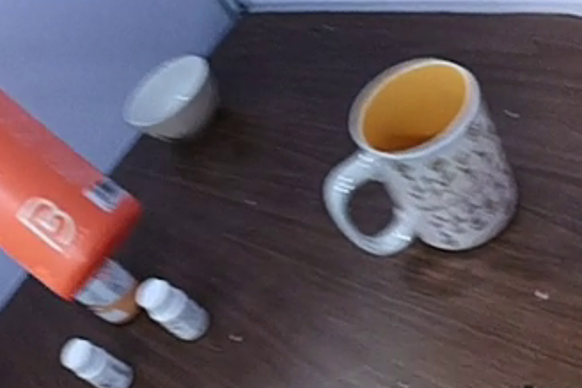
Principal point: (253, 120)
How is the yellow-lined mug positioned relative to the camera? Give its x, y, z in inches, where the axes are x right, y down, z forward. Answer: (4.6, 1.7, 14.9)
